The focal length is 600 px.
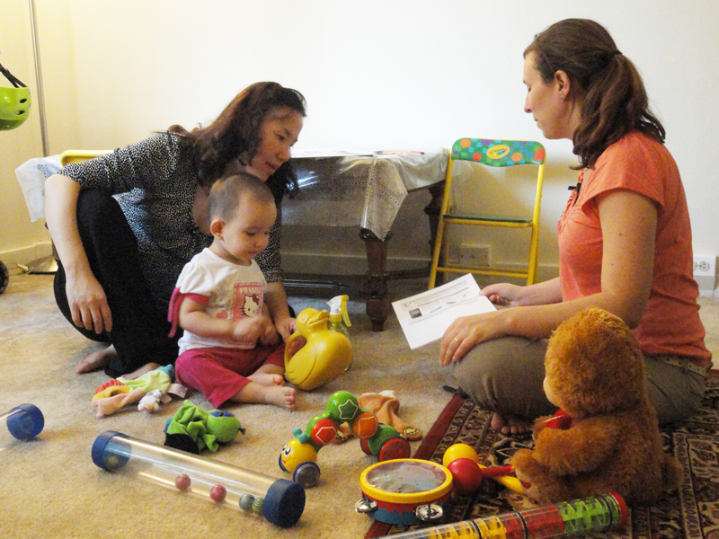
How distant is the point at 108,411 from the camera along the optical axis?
1.25 meters

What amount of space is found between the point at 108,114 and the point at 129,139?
176 mm

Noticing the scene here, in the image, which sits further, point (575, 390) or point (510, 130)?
point (510, 130)

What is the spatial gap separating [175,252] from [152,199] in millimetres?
150

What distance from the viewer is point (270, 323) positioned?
147 cm

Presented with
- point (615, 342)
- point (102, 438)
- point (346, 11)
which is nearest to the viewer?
point (615, 342)

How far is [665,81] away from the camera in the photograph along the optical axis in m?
2.27

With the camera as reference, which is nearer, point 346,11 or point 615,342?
point 615,342

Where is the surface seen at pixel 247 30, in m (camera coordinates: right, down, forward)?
(-0.51, -1.08, 2.72)

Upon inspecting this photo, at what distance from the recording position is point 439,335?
1296 millimetres

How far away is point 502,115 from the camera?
2463 millimetres

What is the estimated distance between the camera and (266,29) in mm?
2699

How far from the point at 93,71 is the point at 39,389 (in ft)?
6.98

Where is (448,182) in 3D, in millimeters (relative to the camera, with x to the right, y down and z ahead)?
(343, -336, 2334)

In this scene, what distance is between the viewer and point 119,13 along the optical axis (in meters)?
2.89

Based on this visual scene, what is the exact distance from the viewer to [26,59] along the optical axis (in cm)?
290

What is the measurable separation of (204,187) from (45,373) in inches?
24.0

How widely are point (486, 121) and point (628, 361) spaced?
6.00 ft

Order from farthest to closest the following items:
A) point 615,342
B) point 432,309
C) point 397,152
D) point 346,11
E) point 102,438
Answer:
point 346,11 > point 397,152 > point 432,309 > point 102,438 > point 615,342

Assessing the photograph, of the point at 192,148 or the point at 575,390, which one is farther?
the point at 192,148

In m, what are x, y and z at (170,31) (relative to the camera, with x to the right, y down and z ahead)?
(-0.89, -1.12, 2.84)

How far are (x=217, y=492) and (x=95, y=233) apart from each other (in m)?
0.77

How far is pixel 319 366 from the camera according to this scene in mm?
1336
